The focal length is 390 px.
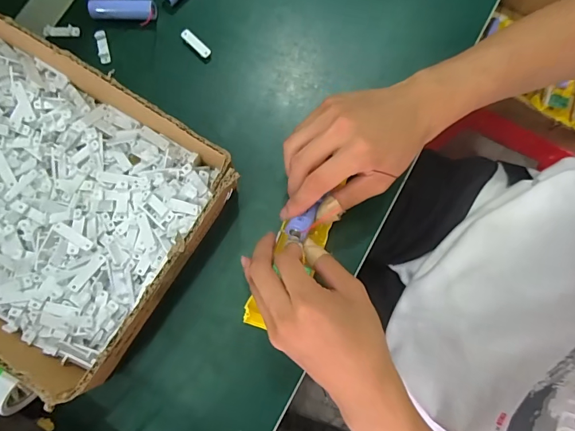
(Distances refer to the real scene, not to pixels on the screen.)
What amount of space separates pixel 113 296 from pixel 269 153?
0.632 ft

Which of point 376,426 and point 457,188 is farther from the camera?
point 457,188

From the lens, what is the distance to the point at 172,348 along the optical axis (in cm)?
35.1

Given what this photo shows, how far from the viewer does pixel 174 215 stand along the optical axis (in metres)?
0.34

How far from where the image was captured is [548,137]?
0.67m

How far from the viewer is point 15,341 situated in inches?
11.94

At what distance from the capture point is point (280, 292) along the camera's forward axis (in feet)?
0.93

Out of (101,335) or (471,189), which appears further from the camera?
(471,189)

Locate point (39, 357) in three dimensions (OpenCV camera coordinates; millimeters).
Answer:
(-192, 110, 301)

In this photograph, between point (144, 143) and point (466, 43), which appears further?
point (466, 43)

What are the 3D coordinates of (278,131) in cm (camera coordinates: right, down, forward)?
(-0.9, -8.4, 39.3)

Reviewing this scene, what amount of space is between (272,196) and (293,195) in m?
0.06

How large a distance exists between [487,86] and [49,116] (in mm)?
395

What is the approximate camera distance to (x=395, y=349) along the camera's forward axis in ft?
1.38

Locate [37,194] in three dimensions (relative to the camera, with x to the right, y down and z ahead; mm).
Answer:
(-224, -19, 350)

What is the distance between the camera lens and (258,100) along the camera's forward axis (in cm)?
39.9

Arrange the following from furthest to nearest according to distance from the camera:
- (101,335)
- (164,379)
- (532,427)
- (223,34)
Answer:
(223,34)
(164,379)
(101,335)
(532,427)

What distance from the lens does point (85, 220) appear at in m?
0.35

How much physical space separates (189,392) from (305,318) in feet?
0.49

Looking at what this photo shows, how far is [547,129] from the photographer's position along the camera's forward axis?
65.0cm

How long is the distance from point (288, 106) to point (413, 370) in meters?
0.29

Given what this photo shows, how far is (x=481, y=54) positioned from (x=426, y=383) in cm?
29.8

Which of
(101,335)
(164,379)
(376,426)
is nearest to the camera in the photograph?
(376,426)
